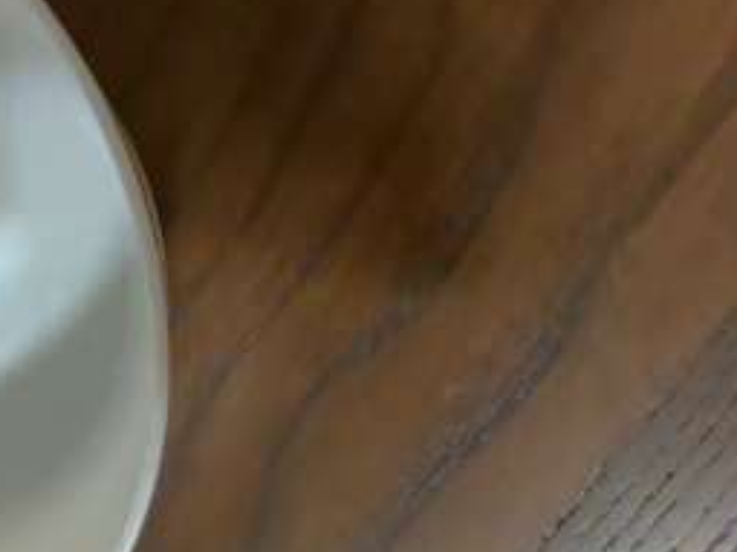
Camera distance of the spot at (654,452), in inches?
Depth: 5.9 in.

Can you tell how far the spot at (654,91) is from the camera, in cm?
Its depth is about 14.1 cm.

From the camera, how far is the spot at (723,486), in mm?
The depth is 149 mm.

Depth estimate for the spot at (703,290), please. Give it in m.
I'd say 0.145 m.

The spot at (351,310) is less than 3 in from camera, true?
no

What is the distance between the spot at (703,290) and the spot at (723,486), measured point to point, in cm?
Around 3.2 cm, point to point.

